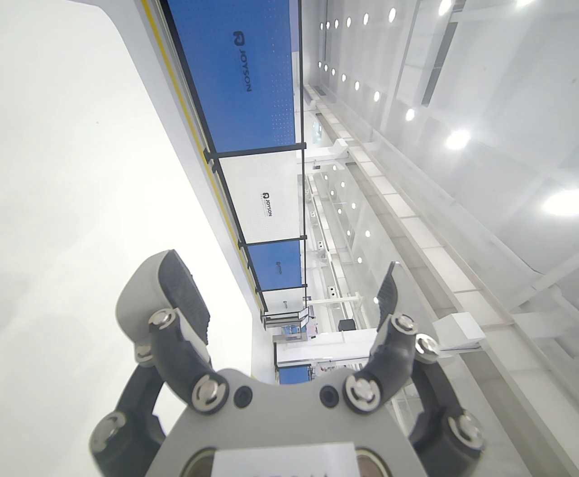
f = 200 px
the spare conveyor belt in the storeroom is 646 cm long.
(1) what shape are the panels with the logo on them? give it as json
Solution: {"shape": "rectangle"}
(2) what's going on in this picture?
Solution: a two-fingered gripper is held open in a bright indoor space, with a row of blue and white panels, a big white surface and lots of ceiling lights, all seen tilted on its side.
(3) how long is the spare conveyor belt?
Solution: the spare conveyor belt is 646 cm long.
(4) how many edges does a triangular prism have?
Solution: a triangular prism has nine edges.
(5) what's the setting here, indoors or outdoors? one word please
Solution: indoors
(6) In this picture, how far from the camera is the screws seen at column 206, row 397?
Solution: That's 6 cm.
